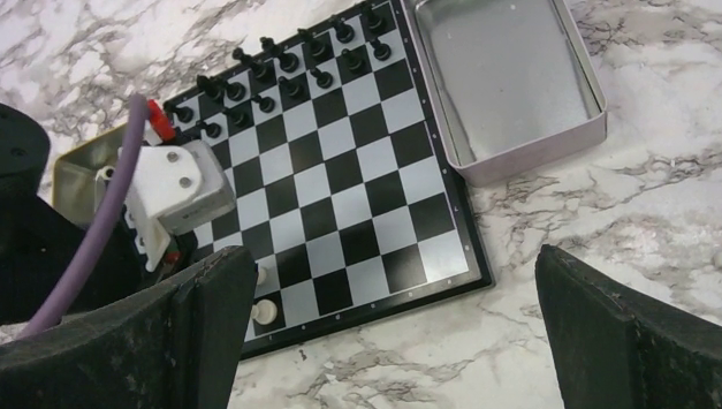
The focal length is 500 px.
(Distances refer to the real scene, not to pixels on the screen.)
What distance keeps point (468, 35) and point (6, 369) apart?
0.41 metres

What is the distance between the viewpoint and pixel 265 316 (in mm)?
422

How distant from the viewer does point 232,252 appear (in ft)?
0.46

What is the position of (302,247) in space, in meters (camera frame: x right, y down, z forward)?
(-0.048, 0.035, 0.427)

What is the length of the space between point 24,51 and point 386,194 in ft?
2.01

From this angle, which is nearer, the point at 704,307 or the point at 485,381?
the point at 704,307

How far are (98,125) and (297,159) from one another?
30.5 cm

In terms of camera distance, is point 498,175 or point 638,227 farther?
point 498,175

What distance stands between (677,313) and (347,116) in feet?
1.21

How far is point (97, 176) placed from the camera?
584mm

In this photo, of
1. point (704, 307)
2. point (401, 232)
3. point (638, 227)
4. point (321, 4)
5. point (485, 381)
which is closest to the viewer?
point (704, 307)

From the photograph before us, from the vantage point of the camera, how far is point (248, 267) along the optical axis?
149 millimetres

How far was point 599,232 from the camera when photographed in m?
0.34

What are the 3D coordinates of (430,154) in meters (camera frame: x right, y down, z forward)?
(0.056, -0.040, 0.394)

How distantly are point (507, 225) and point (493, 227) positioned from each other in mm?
11

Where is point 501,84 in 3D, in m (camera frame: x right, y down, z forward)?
(0.114, -0.097, 0.394)

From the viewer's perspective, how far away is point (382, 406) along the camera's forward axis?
381mm

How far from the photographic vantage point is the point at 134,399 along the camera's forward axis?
0.297ft

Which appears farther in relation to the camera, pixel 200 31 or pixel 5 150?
pixel 200 31

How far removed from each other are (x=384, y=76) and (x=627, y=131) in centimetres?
20.2

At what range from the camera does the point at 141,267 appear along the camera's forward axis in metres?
0.31

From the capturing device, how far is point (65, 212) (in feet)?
1.78

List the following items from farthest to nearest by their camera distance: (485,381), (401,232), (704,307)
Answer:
(401,232)
(485,381)
(704,307)
